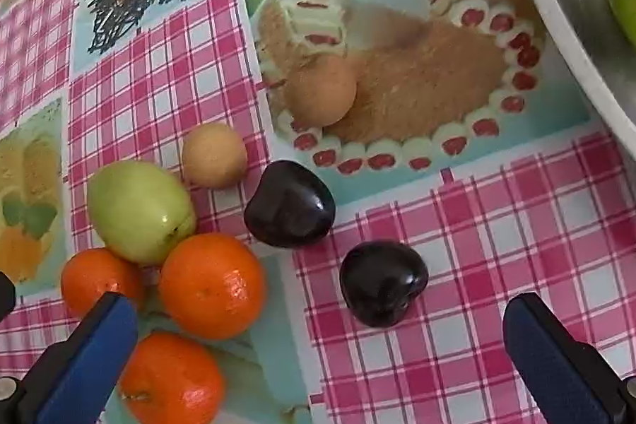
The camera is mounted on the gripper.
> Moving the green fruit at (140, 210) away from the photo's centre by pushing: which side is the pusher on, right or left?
right
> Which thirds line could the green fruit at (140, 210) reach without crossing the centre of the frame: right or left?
left
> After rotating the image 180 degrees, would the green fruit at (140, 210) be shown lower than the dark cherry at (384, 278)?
yes
